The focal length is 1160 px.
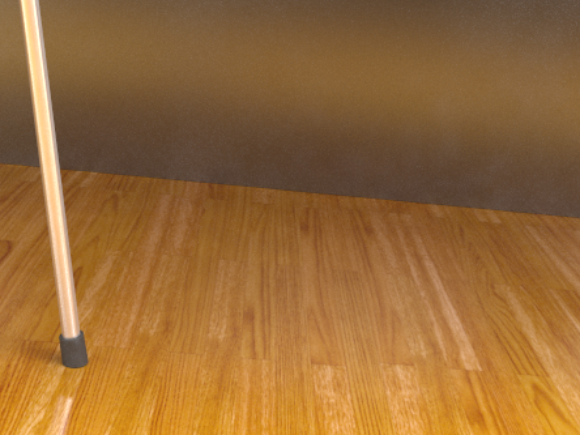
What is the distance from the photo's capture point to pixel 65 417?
0.74 meters

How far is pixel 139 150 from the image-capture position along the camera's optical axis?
4.46 feet

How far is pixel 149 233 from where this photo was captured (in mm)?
1146

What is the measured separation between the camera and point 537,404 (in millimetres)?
826

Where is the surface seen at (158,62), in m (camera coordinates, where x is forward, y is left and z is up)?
(1.33, 0.15, 0.18)

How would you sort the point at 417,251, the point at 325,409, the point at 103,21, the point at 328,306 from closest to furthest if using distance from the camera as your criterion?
1. the point at 325,409
2. the point at 328,306
3. the point at 417,251
4. the point at 103,21

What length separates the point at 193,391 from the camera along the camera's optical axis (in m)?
0.79

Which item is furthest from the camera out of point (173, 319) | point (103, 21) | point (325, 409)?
point (103, 21)

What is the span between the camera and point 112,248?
1.09 m

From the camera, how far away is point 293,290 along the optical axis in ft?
3.34

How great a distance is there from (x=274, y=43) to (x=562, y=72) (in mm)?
340

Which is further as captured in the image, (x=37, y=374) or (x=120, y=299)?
(x=120, y=299)

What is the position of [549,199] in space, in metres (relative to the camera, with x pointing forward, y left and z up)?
(1.38, -0.31, 0.02)

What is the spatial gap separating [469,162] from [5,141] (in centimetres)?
54

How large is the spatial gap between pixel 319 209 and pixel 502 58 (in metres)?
0.28

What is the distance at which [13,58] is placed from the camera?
4.36 feet

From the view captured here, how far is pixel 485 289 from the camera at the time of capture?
1.08m

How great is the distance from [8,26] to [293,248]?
17.5 inches

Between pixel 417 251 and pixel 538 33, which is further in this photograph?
pixel 538 33

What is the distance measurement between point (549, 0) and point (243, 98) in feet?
1.23

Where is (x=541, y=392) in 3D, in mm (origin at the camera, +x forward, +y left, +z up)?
(848, -184, -128)

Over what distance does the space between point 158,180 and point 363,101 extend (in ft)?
0.84

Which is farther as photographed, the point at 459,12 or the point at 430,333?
the point at 459,12
